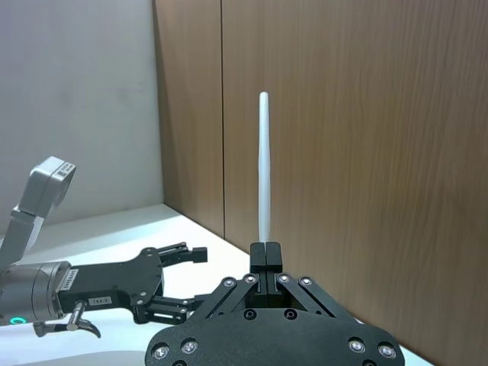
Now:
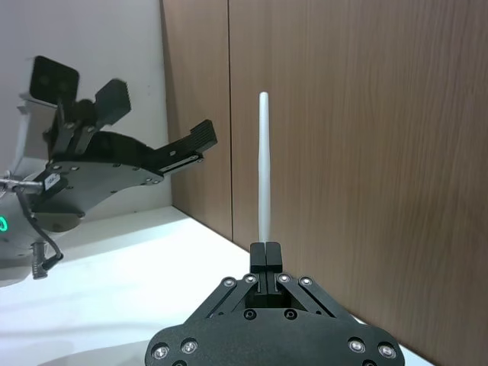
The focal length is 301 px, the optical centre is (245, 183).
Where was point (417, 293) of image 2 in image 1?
[404, 286]
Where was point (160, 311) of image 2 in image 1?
hidden
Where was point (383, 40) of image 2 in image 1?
[373, 41]
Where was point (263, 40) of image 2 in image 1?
[256, 39]
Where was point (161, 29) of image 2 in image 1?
[153, 27]
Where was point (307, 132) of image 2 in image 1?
[299, 130]
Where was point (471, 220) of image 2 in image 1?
[455, 215]
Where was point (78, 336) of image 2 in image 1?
[70, 332]
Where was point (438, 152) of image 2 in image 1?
[424, 151]
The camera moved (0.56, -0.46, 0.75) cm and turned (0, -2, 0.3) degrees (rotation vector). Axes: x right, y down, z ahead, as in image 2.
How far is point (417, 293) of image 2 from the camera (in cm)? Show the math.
In image 1: (404, 286)
Lens distortion: small
With the camera's turn undone = (404, 286) rotated by (0, 2, -0.3) degrees = (418, 287)
Disparity in y = 287 - 293 = -6 px, too small to triangulate
Depth by eye ≈ 37.5 cm
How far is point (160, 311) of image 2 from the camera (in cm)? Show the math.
In image 1: hidden, so can't triangulate
Depth by eye ≈ 48.4 cm
